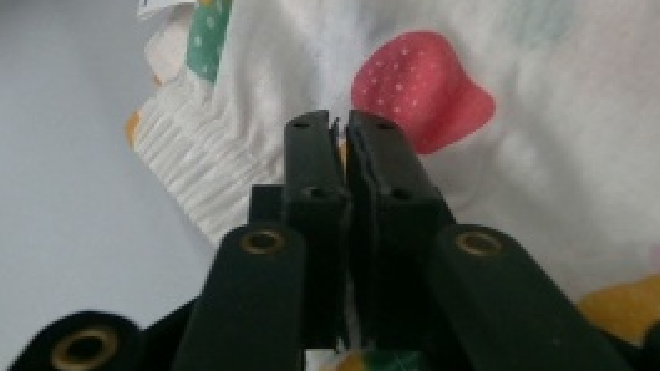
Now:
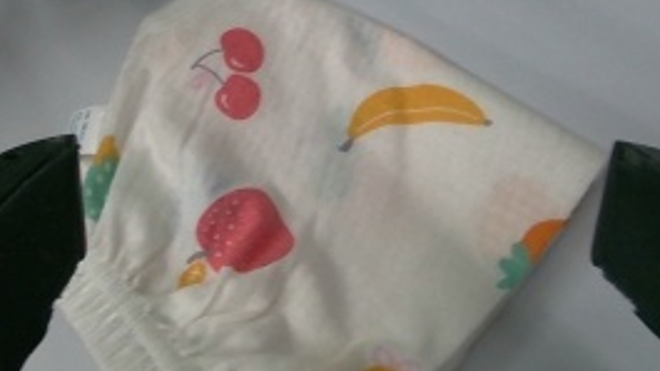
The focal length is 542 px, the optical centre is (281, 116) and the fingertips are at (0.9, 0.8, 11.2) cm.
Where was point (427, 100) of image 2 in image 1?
out of view
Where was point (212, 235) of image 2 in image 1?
[375, 98]
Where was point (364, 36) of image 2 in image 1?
out of view
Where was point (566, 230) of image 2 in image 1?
out of view
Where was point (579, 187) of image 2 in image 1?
out of view
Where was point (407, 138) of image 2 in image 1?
out of view
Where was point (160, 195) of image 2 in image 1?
[293, 45]
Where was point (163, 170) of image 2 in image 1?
[292, 10]
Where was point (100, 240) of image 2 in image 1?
[223, 109]
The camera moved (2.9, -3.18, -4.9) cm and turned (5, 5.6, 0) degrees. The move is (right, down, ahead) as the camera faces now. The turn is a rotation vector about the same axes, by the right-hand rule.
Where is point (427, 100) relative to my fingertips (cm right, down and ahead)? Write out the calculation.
Same point in image 1: out of view, so can't triangulate
Estimated depth ≈ 16.8 cm
Right of the camera = (x - centre x) × depth / focal length = (427 - 281) × 16.8 / 542 = 4.5 cm
Down from the camera = (y - centre y) × depth / focal length = (100 - 116) × 16.8 / 542 = -0.5 cm
Offset = (right, down, depth) - fingertips = (4.5, -0.5, 16.8) - (0.9, 0.8, 11.2) = (3.6, -1.3, 5.6) cm
If I closed now, would that point be between the fingertips? no
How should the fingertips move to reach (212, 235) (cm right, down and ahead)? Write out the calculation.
Same point in image 1: (375, 98)
Lens distortion: small
Corrected for the turn = (375, 98) rotated by (-5, -5.6, 0) degrees = (321, 145)
Disparity in x = 321 - 212 = 109 px
Pixels from centre = 321 - 281 = 40 px
Depth = (focal length × move right - pixels from centre × move ahead) / disparity = (542 × 2.9 - 40 × (-4.9)) / 109 = (1571.8 - (-196)) / 109 = 1767.8 / 109 = 16.2 cm
Right of the camera = (x - centre x) × depth / focal length = (212 - 281) × 16.2 / 542 = -2.1 cm
Down from the camera = (y - centre y) × depth / focal length = (235 - 116) × 16.2 / 542 = 3.6 cm
Offset = (right, down, depth) - fingertips = (-2.1, 3.6, 16.2) - (0.9, 0.8, 11.2) = (-3.0, 2.8, 5.0) cm
If I closed now, would that point be between the fingertips? no
